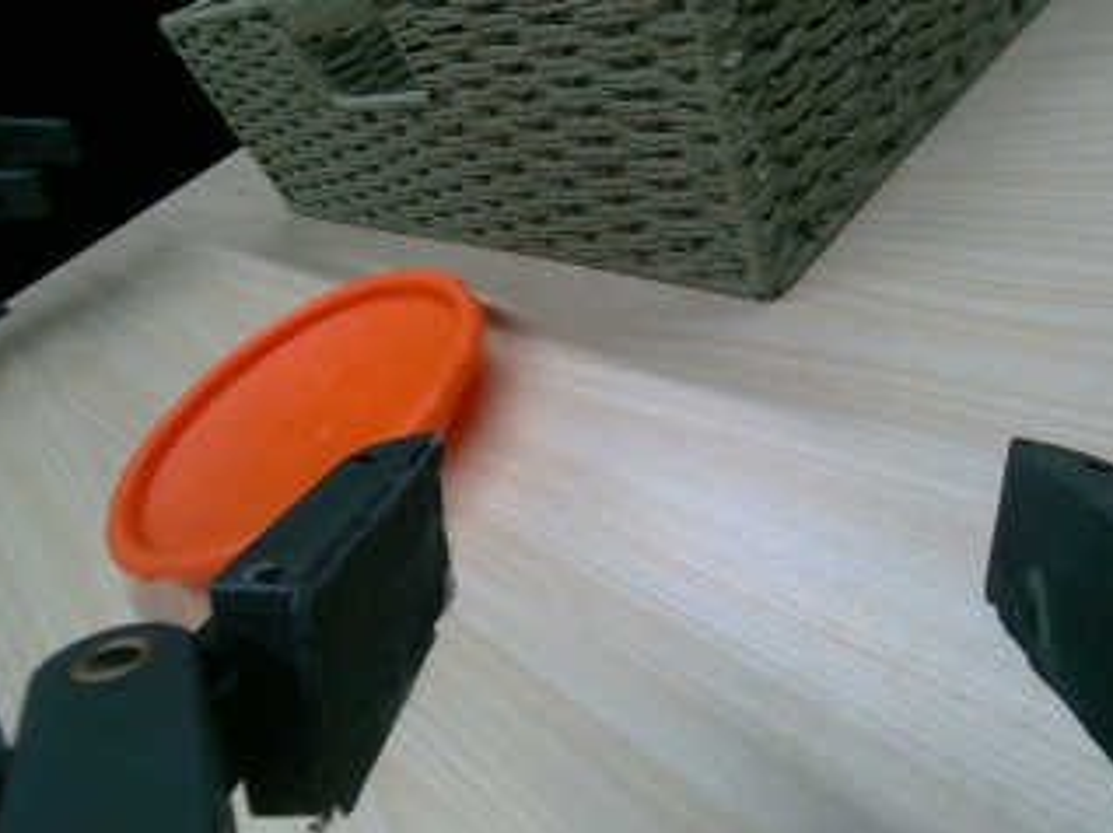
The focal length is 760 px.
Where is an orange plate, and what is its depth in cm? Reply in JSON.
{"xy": [351, 376], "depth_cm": 30.0}
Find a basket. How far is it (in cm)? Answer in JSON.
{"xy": [645, 138], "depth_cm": 23.8}
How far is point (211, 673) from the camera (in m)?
0.064
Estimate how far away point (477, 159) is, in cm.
30.9
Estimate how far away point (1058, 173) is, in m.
0.251
